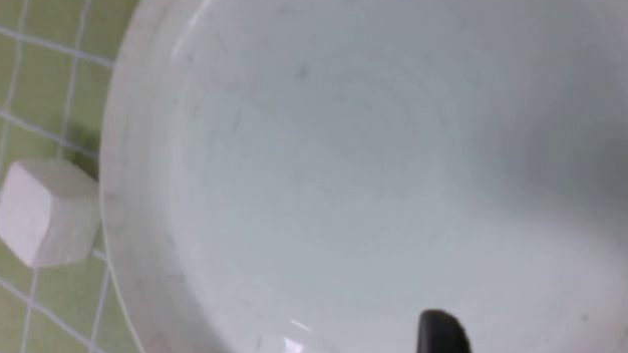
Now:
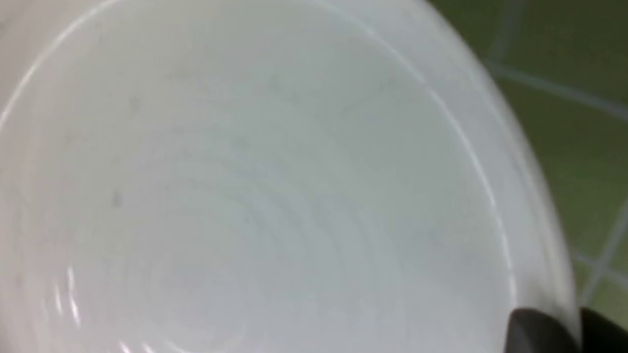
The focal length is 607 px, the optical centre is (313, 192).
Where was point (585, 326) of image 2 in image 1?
on the gripper
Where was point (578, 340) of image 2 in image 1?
on the gripper
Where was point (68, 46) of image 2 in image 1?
out of view
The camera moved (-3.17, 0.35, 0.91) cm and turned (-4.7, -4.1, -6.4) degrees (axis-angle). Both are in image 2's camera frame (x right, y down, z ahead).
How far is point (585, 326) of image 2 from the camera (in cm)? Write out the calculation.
In image 1: it moves with the camera, so can't triangulate
Depth ≈ 10.7 cm
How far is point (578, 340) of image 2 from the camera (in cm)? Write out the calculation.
In image 1: it moves with the camera, so can't triangulate
Depth ≈ 10.3 cm
